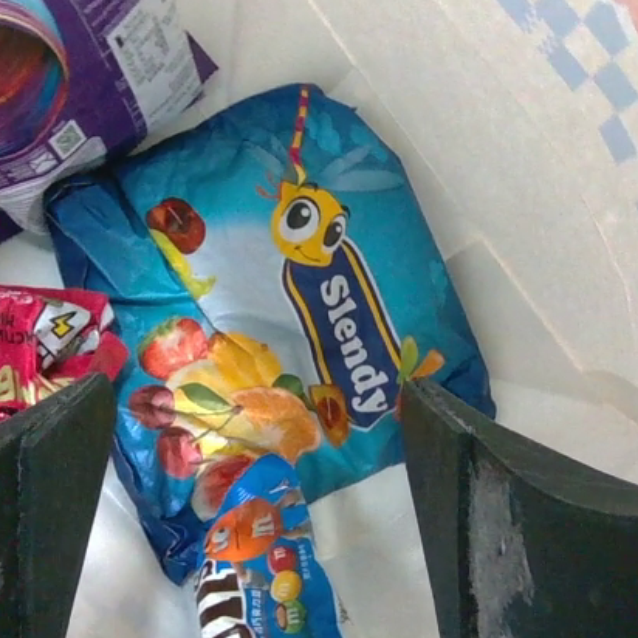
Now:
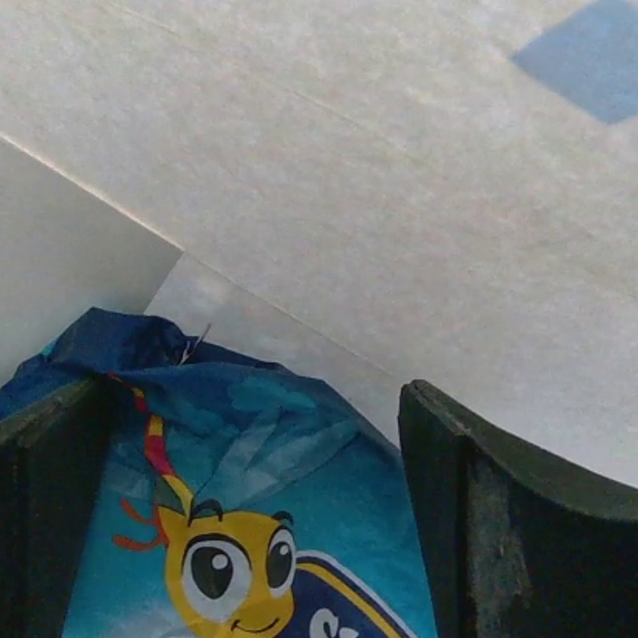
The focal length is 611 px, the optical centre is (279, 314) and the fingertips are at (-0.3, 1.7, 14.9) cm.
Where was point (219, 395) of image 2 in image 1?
[345, 126]
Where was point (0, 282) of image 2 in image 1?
[252, 52]
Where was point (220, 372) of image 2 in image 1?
[351, 119]
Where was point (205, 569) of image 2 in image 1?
[296, 213]
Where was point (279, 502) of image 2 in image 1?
[348, 198]
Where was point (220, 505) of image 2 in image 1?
[318, 185]
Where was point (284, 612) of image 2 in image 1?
[324, 260]
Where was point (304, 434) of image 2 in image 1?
[376, 169]
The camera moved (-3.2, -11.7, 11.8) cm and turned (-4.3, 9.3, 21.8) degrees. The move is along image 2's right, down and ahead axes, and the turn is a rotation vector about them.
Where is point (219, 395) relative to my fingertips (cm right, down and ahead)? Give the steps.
Match in image 1: (345, 126)
Lens distortion: small
Without the rotation = (345, 126) rotated by (4.3, -9.3, -21.8) degrees = (163, 82)
Disparity in y = 82 - 395 = -313 px
Pixels from centre = 82 - 314 = -232 px
Depth = (focal length × move down - pixels from centre × move ahead) / disparity = (611 × (-11.7) - (-232) × 11.8) / (-313) = (-7148.7 - (-2737.6)) / (-313) = -4411.1 / (-313) = 14.1 cm
Right of the camera = (x - centre x) × depth / focal length = (219 - 279) × 14.1 / 611 = -1.4 cm
Down from the camera = (y - centre y) × depth / focal length = (395 - 314) × 14.1 / 611 = 1.9 cm
Offset = (right, down, depth) - fingertips = (-1.4, 1.9, 14.1) - (-0.3, 1.7, 14.9) = (-1.1, 0.2, -0.8) cm
Between the fingers? yes
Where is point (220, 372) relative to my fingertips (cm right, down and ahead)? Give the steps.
Match in image 1: (351, 119)
Lens distortion: small
Without the rotation = (351, 119) rotated by (4.3, -9.3, -21.8) degrees = (166, 73)
Disparity in y = 73 - 372 = -299 px
Pixels from centre = 73 - 314 = -241 px
Depth = (focal length × move down - pixels from centre × move ahead) / disparity = (611 × (-11.7) - (-241) × 11.8) / (-299) = (-7148.7 - (-2843.8)) / (-299) = -4304.9 / (-299) = 14.4 cm
Right of the camera = (x - centre x) × depth / focal length = (220 - 279) × 14.4 / 611 = -1.4 cm
Down from the camera = (y - centre y) × depth / focal length = (372 - 314) × 14.4 / 611 = 1.4 cm
Offset = (right, down, depth) - fingertips = (-1.4, 1.4, 14.4) - (-0.3, 1.7, 14.9) = (-1.1, -0.3, -0.5) cm
Between the fingers? yes
